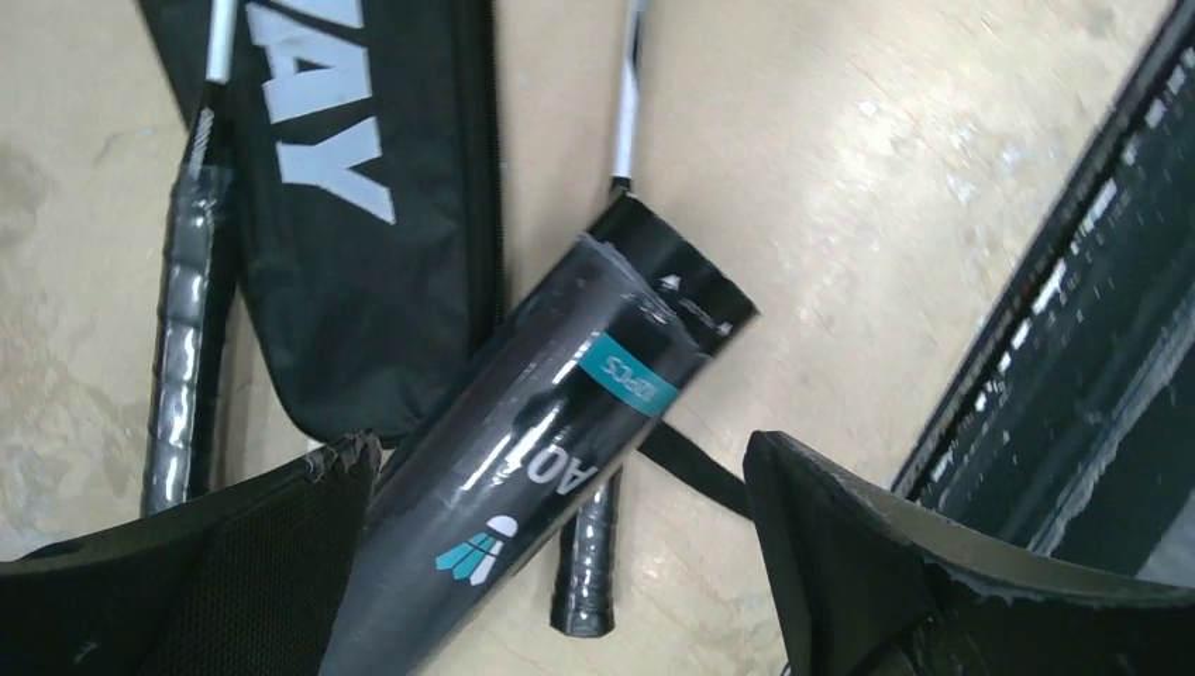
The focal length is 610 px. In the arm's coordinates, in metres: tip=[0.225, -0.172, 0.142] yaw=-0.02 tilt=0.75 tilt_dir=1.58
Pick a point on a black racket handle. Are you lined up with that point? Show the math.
Black racket handle: pixel (582, 599)
Spot straight below the gripper: (583, 413)
Gap right in the image ≈ -0.003 m
Gap up in the image ≈ -0.095 m
Image right, in the arm's axes = (cos(yaw), sin(yaw)) = (cos(-0.02), sin(-0.02)) = (1.000, -0.020)
Image up, in the arm's axes = (-sin(yaw), cos(yaw)) = (0.020, 1.000)
Move = gap right × image right + gap up × image up = -0.003 × (1.000, -0.020) + (-0.095) × (0.020, 1.000) = (-0.005, -0.095) m
Target = tip + move = (0.225, -0.172) + (-0.005, -0.095) = (0.220, -0.267) m
Length of the move = √((-0.005)² + (-0.095)²) = 0.095 m
Lined up (within 0.02 m)? 0.095 ≥ 0.02, so no
